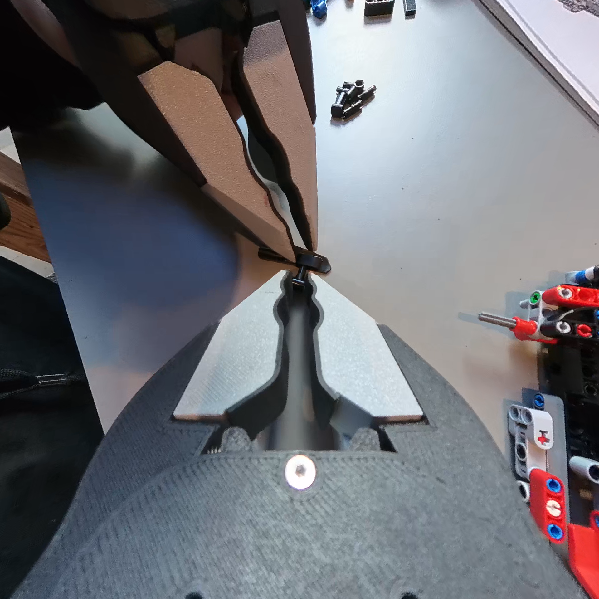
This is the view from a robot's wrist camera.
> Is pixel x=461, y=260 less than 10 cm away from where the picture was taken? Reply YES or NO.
NO
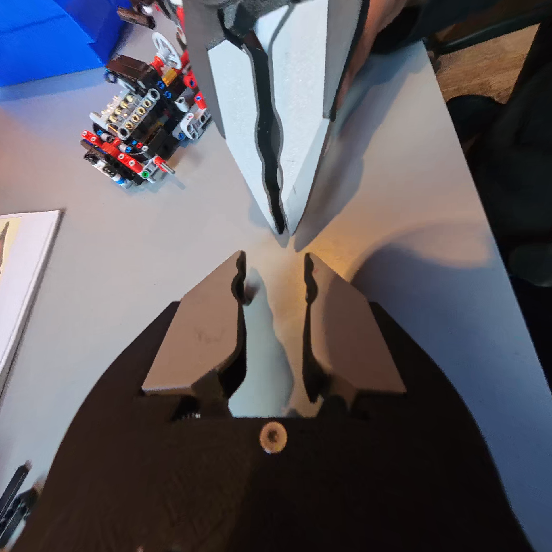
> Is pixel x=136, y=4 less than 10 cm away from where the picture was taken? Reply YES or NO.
NO
